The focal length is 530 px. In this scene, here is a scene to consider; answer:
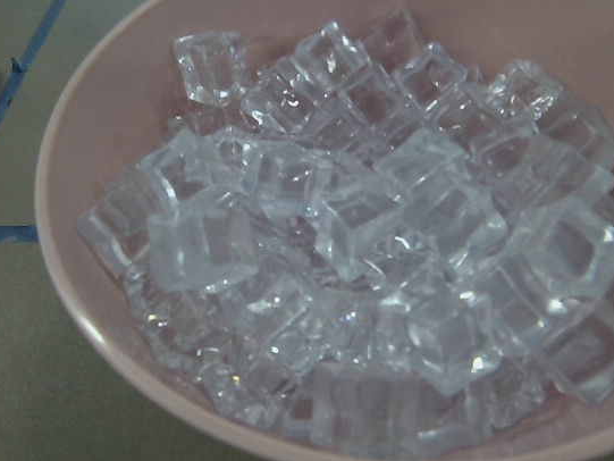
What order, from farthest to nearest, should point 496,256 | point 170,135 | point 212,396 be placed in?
point 170,135, point 496,256, point 212,396

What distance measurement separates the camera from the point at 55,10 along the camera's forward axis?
0.374 meters

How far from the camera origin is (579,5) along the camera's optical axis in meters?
0.195

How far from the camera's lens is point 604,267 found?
15.3 centimetres

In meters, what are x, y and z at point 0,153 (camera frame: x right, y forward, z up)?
(-0.173, 0.294, 0.043)

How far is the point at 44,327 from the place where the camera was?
0.751 feet

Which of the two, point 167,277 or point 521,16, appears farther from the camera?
point 521,16

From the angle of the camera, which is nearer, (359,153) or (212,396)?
(212,396)

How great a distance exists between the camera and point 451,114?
0.205 m

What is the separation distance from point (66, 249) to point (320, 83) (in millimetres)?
122

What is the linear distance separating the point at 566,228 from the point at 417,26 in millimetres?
118

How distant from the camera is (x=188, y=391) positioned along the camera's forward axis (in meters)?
0.136

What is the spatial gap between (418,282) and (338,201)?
1.48 inches

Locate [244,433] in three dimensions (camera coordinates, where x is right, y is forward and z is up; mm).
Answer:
(-12, 104, -40)

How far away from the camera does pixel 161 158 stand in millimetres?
169

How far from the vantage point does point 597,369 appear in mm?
145

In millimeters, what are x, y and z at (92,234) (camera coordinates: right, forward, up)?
(-63, 154, -1)

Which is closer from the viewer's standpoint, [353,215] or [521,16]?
[353,215]

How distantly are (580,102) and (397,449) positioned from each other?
14.4cm

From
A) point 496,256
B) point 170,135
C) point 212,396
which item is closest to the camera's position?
point 212,396

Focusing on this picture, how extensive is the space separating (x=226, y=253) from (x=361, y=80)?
0.330 ft

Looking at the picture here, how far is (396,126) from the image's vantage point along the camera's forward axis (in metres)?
0.209

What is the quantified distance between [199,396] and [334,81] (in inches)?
5.33
